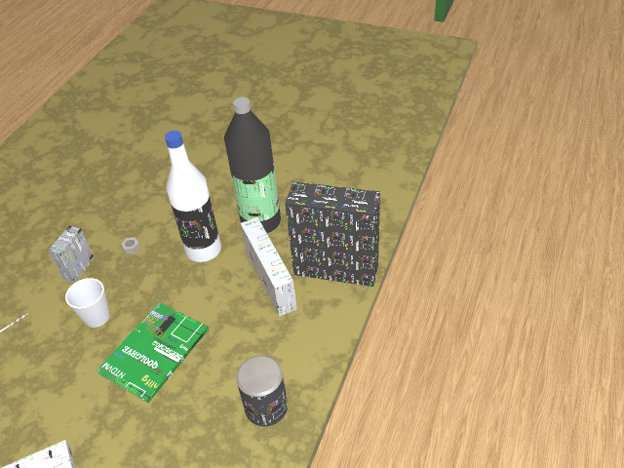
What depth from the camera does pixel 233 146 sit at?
122.2 centimetres

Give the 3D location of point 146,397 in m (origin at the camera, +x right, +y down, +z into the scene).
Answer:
(-0.286, 0.283, 1.126)

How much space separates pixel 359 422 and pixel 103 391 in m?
1.083

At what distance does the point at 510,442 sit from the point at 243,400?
122.9 cm

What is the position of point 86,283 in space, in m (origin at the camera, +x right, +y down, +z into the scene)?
(-0.429, 0.094, 1.235)

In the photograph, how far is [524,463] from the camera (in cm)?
193.1

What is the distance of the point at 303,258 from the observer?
126.1cm

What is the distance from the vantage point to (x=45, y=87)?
3.435 m

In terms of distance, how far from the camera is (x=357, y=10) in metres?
3.800

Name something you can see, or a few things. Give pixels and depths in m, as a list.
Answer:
- box (71,253): 1.294 m
- can (262,390): 1.011 m

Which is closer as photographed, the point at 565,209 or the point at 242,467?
the point at 242,467

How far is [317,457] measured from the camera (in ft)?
6.491

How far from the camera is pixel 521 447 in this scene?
196.5 cm

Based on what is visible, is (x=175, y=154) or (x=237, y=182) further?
(x=237, y=182)

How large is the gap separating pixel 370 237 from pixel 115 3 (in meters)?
3.454

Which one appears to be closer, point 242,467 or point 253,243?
point 242,467

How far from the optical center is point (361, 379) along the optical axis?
2.151 m

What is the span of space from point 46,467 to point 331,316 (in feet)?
1.787
